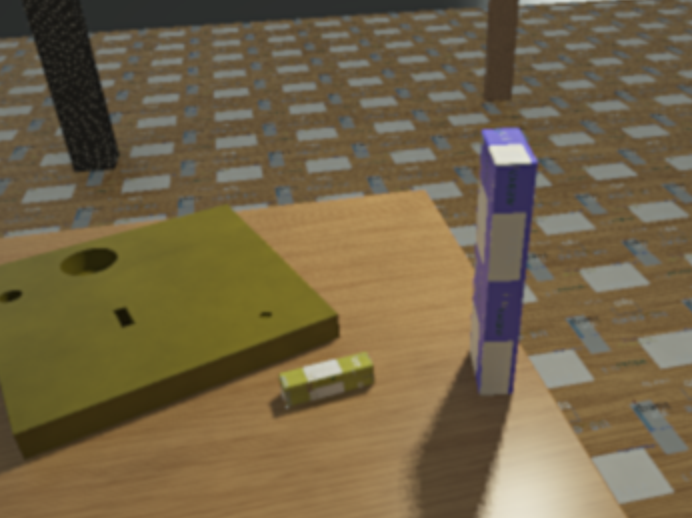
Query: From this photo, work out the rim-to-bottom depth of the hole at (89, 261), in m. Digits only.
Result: 0.019
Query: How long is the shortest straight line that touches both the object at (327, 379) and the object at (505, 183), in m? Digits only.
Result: 0.066
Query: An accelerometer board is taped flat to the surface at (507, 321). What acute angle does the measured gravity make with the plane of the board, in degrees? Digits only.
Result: 0
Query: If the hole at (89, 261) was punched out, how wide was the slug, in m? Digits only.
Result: 0.043
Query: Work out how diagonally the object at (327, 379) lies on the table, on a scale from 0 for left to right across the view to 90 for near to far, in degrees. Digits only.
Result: 18
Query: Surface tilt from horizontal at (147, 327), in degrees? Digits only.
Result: 0
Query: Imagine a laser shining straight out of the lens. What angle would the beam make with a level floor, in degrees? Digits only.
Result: 31
